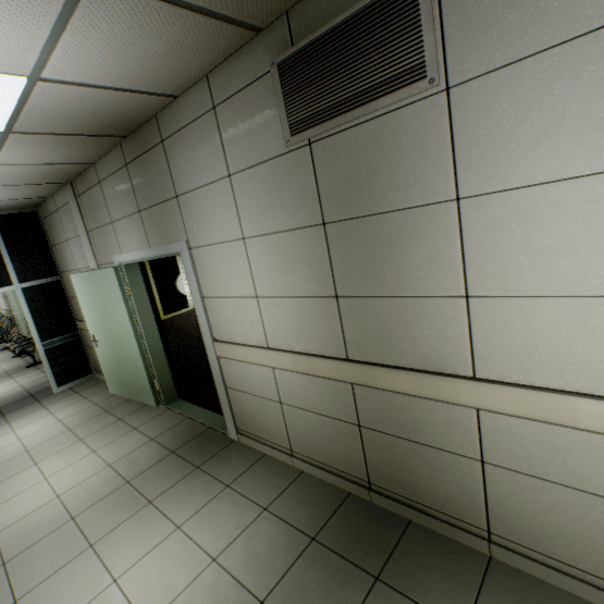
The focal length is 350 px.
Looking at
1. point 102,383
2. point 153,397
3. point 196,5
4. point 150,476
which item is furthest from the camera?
point 102,383

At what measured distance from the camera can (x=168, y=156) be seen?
310 cm

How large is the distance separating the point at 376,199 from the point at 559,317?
3.41 feet

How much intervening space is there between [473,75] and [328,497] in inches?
114

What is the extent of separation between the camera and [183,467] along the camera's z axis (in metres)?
3.51

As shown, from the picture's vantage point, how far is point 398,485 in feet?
8.16

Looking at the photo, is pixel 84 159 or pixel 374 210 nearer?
pixel 374 210

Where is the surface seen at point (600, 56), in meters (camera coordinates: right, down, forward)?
(1.05, -0.87, 1.25)

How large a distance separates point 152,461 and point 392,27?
4.15m

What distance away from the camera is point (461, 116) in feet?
5.16

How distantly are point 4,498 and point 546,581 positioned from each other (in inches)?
186

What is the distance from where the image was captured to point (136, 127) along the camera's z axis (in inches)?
126

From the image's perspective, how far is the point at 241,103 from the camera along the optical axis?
2.37 m

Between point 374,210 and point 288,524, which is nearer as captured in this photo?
point 374,210

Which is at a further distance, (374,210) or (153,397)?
(153,397)

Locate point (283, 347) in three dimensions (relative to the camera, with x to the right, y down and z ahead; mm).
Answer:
(-155, 373, 2853)

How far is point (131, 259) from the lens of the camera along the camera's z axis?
419 cm

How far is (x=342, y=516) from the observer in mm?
2603

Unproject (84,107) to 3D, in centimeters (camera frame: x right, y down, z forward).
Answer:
(-164, -146, 255)

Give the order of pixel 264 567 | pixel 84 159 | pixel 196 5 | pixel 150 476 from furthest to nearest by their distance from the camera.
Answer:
pixel 84 159
pixel 150 476
pixel 264 567
pixel 196 5

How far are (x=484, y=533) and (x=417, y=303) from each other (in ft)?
4.84

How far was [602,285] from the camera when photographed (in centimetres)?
144

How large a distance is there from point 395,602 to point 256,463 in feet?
5.54
